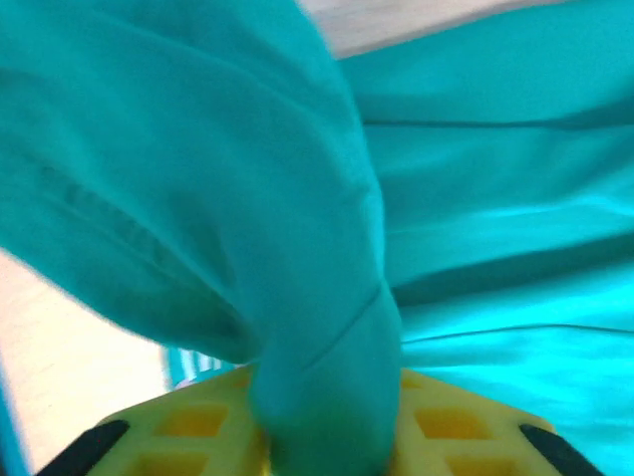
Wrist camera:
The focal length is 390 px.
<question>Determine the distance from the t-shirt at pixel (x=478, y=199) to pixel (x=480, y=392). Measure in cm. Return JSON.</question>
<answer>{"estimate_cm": 8.3}</answer>
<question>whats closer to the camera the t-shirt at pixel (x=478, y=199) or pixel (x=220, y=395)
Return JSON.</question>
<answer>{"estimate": "pixel (x=220, y=395)"}</answer>
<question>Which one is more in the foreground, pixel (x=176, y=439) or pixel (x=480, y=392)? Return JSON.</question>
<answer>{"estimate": "pixel (x=176, y=439)"}</answer>
